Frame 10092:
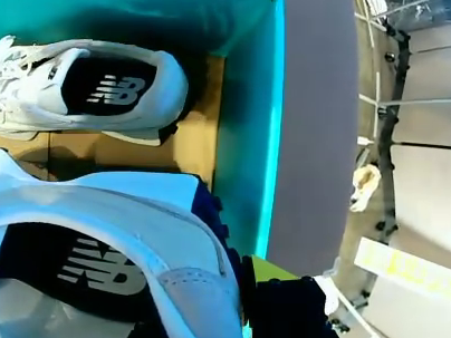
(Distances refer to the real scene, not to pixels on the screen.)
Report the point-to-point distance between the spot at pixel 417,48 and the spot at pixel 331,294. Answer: The distance of the spot at pixel 417,48 from the spot at pixel 331,294 is about 1.81 meters.
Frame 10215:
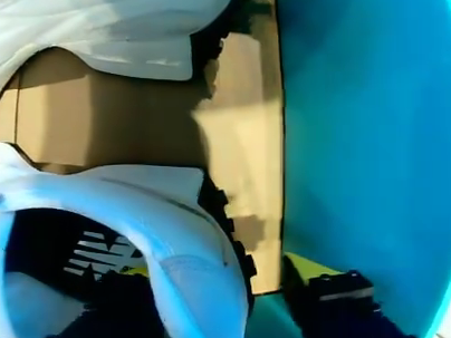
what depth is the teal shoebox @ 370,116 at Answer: The teal shoebox @ 370,116 sits 0.09 meters from the camera.
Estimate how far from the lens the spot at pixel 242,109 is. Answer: From where the picture was taken, the spot at pixel 242,109 is about 0.16 meters away.
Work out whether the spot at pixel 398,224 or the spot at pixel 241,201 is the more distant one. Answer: Between the spot at pixel 241,201 and the spot at pixel 398,224, the one that lies farther from the camera is the spot at pixel 241,201.
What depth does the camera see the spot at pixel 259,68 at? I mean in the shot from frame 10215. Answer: The estimated depth of the spot at pixel 259,68 from the camera is 0.16 meters.
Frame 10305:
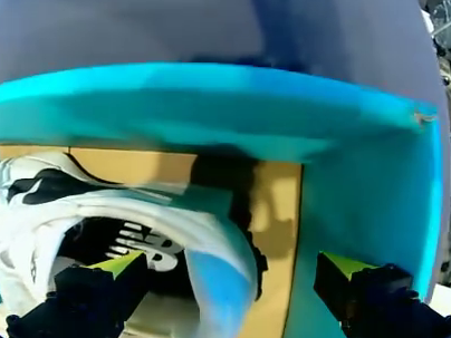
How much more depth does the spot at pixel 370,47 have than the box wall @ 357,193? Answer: The range offset of the spot at pixel 370,47 beyond the box wall @ 357,193 is 0.10 meters.
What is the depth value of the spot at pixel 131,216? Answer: The depth of the spot at pixel 131,216 is 0.10 meters.
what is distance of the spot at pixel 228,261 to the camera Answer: The camera sees the spot at pixel 228,261 at a depth of 0.09 meters.
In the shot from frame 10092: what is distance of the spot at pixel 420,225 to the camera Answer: The spot at pixel 420,225 sits 1.11 meters from the camera.
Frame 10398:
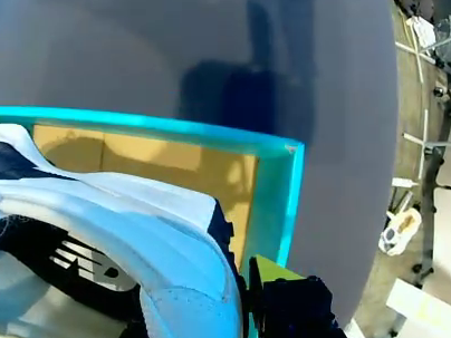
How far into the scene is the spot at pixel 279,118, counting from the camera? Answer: Judging by eye, the spot at pixel 279,118 is 0.31 meters from the camera.
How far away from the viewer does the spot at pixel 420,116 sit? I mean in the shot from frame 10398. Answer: From where the picture was taken, the spot at pixel 420,116 is about 1.11 meters away.
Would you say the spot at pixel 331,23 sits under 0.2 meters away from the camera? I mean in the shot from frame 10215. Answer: yes
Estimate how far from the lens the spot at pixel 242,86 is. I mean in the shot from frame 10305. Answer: The spot at pixel 242,86 is at a depth of 0.06 meters.
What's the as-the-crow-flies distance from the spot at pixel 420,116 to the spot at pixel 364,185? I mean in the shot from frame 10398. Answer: Straight-line distance, the spot at pixel 420,116 to the spot at pixel 364,185: 1.35 meters.
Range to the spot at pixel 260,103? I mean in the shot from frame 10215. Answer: The spot at pixel 260,103 has a depth from the camera of 0.16 meters.
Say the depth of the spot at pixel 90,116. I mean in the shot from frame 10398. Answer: From the lens, the spot at pixel 90,116 is about 0.16 meters away.
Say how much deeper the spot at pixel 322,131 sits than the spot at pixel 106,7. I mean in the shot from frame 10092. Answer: Taking the spot at pixel 106,7 as the reference, the spot at pixel 322,131 is farther away by 0.18 meters.
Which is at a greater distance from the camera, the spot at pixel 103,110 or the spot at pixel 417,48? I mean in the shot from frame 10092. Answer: Measured from the camera, the farther of the spot at pixel 103,110 and the spot at pixel 417,48 is the spot at pixel 417,48.
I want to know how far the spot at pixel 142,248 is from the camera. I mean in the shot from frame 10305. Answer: From the lens, the spot at pixel 142,248 is about 0.14 meters away.
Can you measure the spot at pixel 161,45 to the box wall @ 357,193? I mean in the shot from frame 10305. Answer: Measured in 3D, the distance from the spot at pixel 161,45 to the box wall @ 357,193 is 0.21 meters.
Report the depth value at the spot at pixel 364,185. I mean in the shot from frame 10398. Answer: The camera is separated from the spot at pixel 364,185 by 0.32 meters.
